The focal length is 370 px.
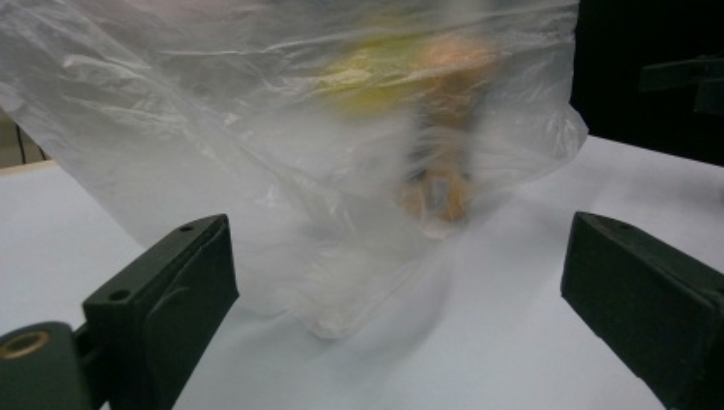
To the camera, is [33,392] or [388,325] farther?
[388,325]

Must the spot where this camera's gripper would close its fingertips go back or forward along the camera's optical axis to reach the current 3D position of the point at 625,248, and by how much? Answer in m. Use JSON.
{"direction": "back", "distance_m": 0.038}

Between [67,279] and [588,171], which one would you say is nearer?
[67,279]

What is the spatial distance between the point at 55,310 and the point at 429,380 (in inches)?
8.41

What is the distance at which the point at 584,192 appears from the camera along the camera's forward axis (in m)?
0.363

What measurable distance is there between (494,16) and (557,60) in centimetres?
6.1

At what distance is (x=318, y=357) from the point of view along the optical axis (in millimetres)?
191

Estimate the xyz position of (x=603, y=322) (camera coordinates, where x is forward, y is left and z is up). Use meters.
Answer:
(0.082, -0.054, -0.026)

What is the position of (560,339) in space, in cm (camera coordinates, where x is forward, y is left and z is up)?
(20.7, -11.2, -7.5)

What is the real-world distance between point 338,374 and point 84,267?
18.8cm

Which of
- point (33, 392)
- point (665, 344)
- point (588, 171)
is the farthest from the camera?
point (588, 171)

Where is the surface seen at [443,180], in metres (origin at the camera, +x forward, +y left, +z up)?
(0.288, -0.063, 0.020)

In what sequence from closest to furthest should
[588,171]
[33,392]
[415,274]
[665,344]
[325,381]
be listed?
[33,392]
[665,344]
[325,381]
[415,274]
[588,171]

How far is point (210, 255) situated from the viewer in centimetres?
8.1

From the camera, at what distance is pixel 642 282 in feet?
0.233

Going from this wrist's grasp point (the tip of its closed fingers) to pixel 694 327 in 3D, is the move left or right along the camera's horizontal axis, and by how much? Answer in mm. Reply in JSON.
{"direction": "right", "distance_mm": 45}

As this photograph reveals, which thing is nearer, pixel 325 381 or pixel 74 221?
pixel 325 381

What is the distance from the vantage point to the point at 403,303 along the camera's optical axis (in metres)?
0.226

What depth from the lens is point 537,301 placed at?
0.232m

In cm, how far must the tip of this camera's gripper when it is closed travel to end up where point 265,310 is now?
13.1

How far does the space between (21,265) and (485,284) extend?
0.308 meters

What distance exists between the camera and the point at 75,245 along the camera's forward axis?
0.867ft

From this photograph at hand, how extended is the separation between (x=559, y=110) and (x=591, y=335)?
16.1 centimetres

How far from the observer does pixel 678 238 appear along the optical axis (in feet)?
0.978

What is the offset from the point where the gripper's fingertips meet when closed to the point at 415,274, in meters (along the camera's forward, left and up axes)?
(0.138, -0.027, -0.039)

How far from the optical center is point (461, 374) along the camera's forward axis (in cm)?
18.5
